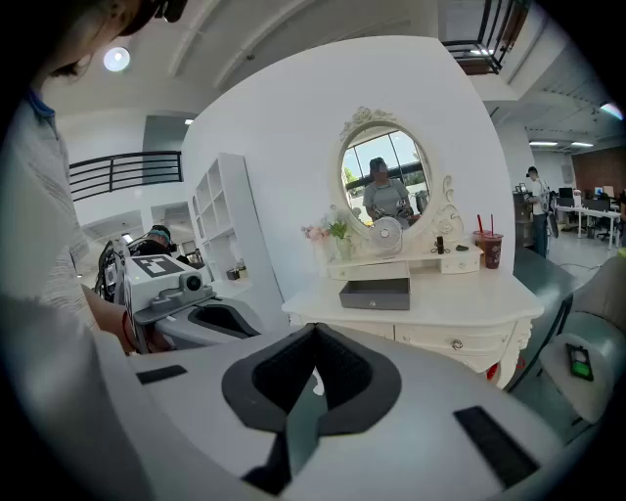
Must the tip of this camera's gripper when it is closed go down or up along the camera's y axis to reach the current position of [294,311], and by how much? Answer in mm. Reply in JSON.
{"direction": "down", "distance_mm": 206}

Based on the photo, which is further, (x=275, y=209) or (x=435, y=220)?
(x=275, y=209)

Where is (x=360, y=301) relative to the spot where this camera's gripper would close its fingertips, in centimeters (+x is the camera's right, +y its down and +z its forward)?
(16.3, 12.1, 37.9)

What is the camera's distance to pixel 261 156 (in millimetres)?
1086

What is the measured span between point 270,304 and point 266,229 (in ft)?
2.286

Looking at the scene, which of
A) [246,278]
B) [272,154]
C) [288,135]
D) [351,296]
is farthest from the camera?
[246,278]

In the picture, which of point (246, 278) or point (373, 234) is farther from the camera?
point (246, 278)

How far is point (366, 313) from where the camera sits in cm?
46.5

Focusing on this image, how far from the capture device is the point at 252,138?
3.577 ft

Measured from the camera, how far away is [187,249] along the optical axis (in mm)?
2829

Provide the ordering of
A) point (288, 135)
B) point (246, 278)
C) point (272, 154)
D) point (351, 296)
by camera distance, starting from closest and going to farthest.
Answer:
point (351, 296) < point (288, 135) < point (272, 154) < point (246, 278)

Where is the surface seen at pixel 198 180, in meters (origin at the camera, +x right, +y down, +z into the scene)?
(-2.004, -1.219, 1.984)

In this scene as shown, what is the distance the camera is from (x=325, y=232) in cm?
82.3

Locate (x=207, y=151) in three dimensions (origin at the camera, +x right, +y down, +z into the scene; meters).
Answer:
(-1.552, -1.454, 1.603)

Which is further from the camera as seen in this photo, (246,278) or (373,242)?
(246,278)

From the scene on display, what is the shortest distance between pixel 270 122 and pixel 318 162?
635 millimetres

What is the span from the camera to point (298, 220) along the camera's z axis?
1.054 m

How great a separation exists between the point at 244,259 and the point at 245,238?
0.182 m

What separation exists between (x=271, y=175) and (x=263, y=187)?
5.34 inches

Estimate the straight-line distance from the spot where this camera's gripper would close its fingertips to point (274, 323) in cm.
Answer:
141.3

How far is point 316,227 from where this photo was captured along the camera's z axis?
0.869 meters

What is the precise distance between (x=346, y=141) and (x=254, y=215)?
97.1 cm

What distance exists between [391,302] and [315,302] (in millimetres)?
326

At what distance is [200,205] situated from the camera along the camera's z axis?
142.0cm

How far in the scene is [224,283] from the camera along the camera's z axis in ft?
4.885

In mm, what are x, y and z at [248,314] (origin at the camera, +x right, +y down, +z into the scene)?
(-68, 64, 136)

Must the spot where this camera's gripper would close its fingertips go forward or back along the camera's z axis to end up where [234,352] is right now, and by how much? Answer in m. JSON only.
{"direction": "back", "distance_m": 0.050}
